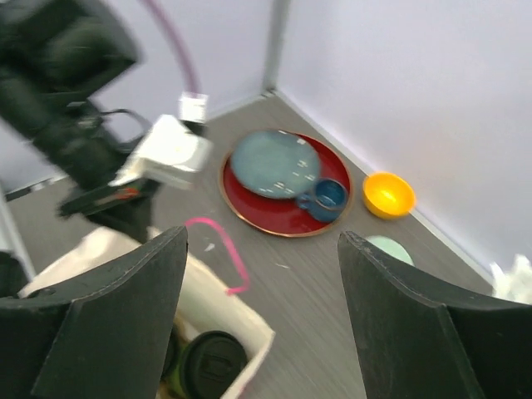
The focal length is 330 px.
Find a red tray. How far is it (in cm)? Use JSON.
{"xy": [276, 216], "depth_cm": 69.4}
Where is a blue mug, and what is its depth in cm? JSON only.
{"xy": [326, 201], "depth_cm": 71.2}
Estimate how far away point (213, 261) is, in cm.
62.4
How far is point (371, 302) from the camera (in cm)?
10.3
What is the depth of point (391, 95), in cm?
69.6
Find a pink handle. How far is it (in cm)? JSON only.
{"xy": [237, 261], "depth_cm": 62.5}
